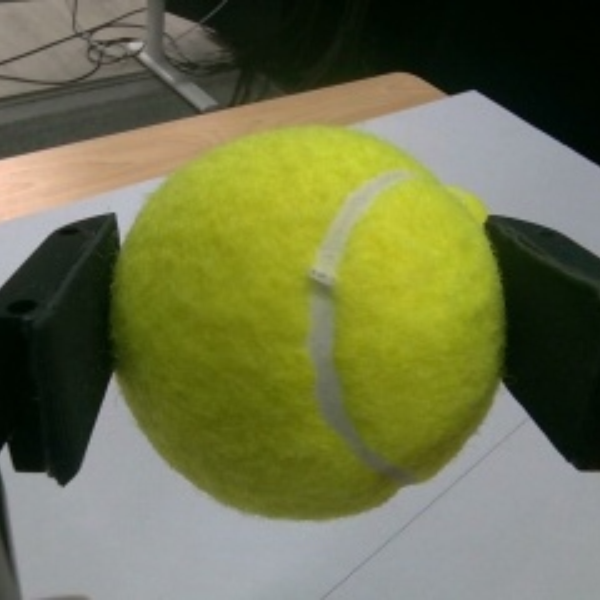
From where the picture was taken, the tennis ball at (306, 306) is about 8 centimeters away.
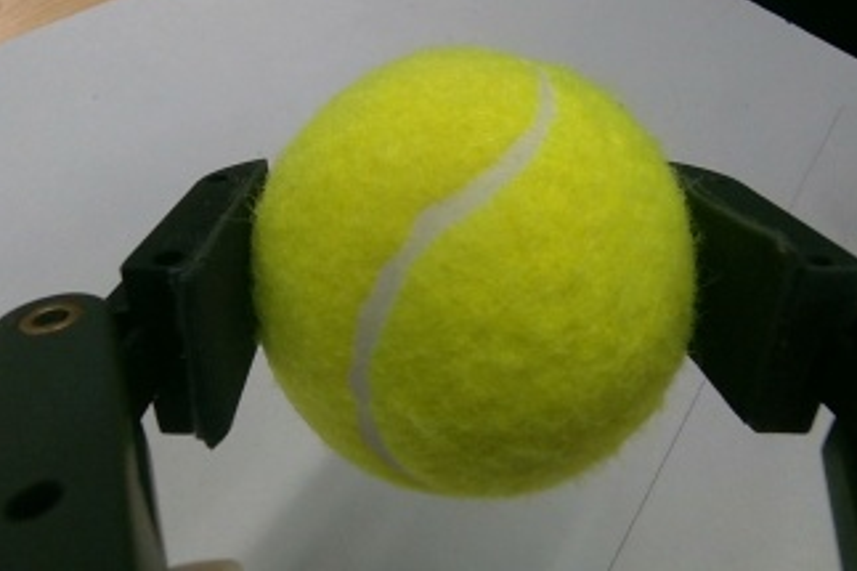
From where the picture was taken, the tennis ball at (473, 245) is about 7 centimeters away.
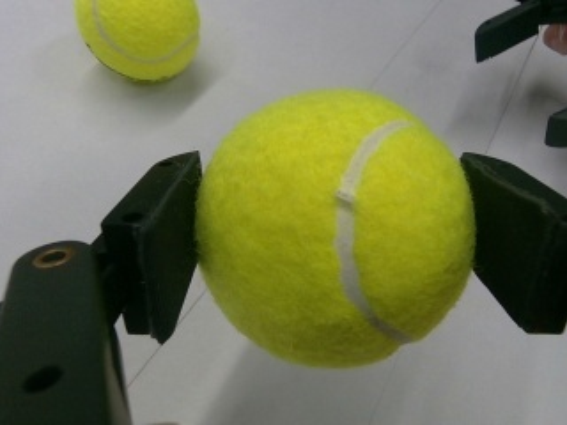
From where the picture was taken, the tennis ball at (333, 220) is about 8 centimeters away.
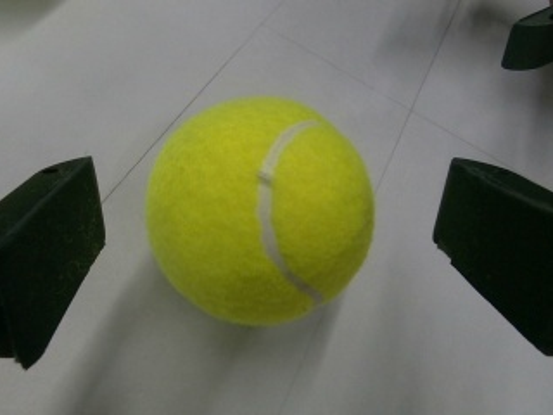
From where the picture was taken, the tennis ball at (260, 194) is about 8 centimeters away.
